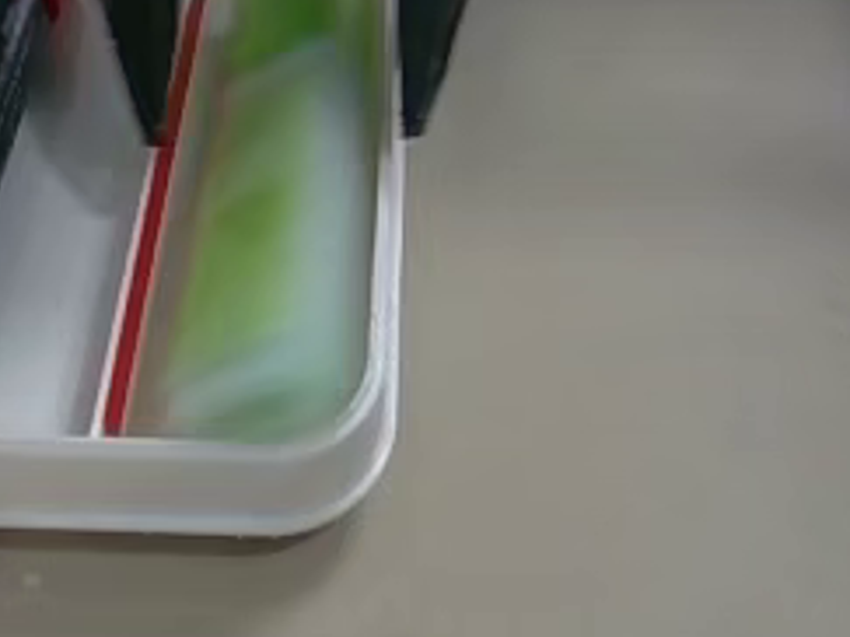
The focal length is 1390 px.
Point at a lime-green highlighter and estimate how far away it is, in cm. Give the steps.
Location: (278, 260)
Opposite edges: (196, 178), (371, 210)
Apparent size = √((371 − 196)² + (210 − 178)²) = 178 px
Actual size ≈ 2.9 cm
Depth = focal length × actual size / apparent size = 1390 × 2.9 / 178 = 22.6 cm
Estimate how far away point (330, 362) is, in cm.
19.5
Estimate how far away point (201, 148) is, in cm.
22.7
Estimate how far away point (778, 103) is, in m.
0.242
